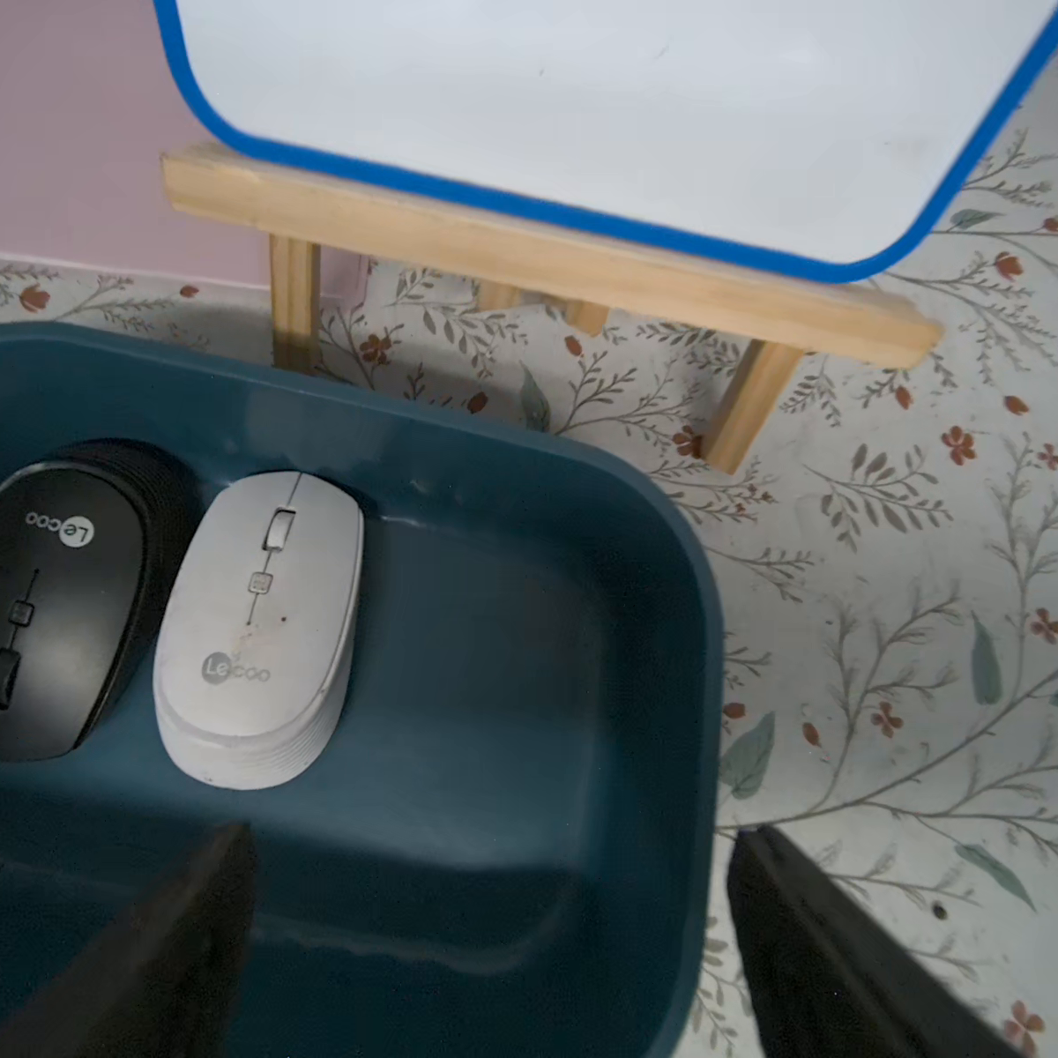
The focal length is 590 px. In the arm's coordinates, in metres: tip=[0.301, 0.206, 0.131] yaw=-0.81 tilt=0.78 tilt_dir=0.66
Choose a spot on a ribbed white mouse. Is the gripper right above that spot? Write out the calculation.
Ribbed white mouse: pixel (257, 629)
Going straight down, the gripper lands at: (467, 783)
Error right in the image ≈ -0.069 m
Error up in the image ≈ 0.045 m
Image right, in the arm's axes = (cos(yaw), sin(yaw)) = (cos(-0.81), sin(-0.81)) = (0.689, -0.724)
Image up, in the arm's axes = (-sin(yaw), cos(yaw)) = (0.724, 0.689)
Move = error right × image right + error up × image up = -0.069 × (0.689, -0.724) + 0.045 × (0.724, 0.689) = (-0.015, 0.081) m
New position = tip + move = (0.301, 0.206) + (-0.015, 0.081) = (0.286, 0.287) m
Distance to move = √((-0.015)² + 0.081²) = 0.082 m
Lined up (within 0.02 m)? 0.082 ≥ 0.02, so no
